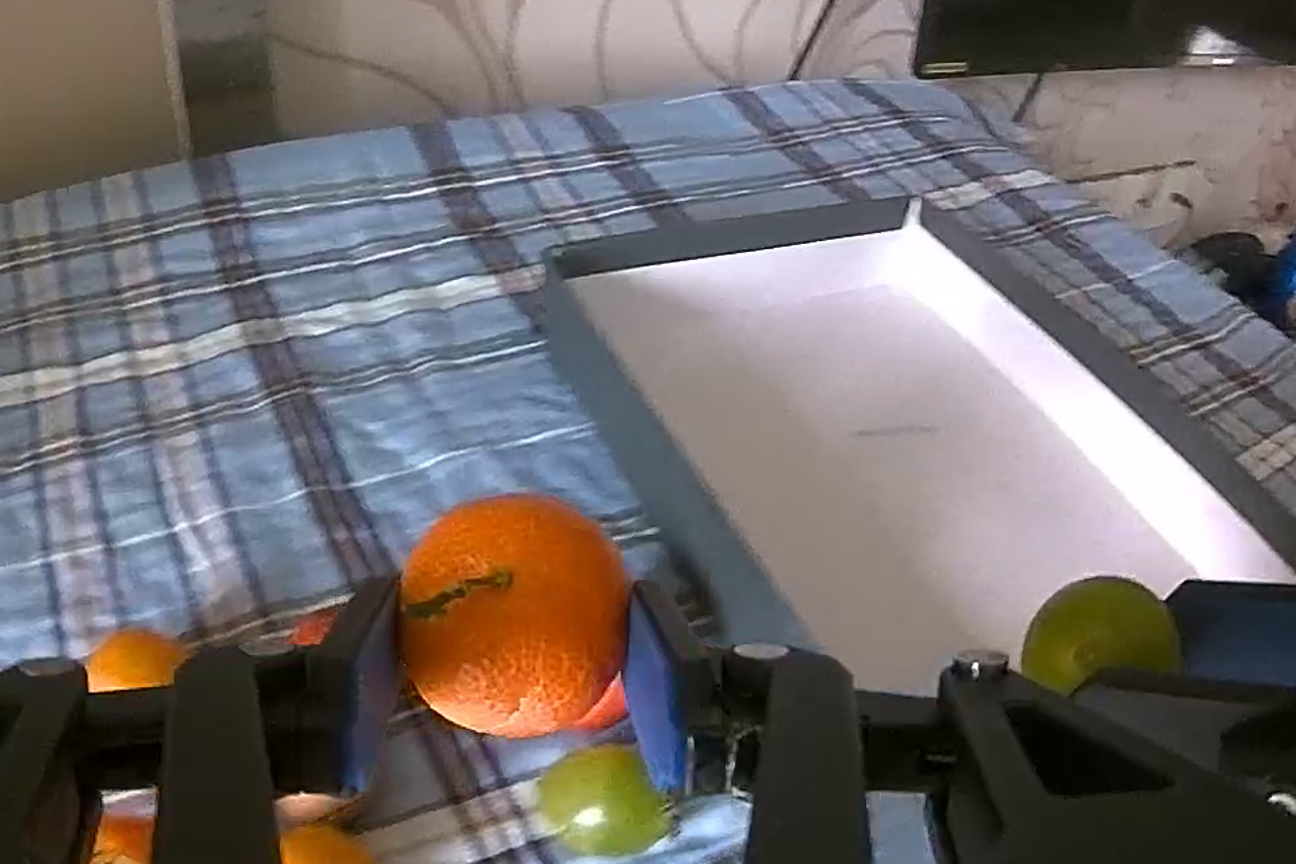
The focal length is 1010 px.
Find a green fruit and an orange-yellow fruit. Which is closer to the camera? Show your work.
Green fruit: pixel (601, 803), depth ≈ 21.1 cm
Orange-yellow fruit: pixel (513, 596), depth ≈ 13.8 cm
Depths: 13.8 < 21.1
Closer to the camera: orange-yellow fruit
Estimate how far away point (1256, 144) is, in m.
1.063
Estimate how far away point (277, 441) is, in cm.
33.1
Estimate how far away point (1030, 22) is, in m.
0.674
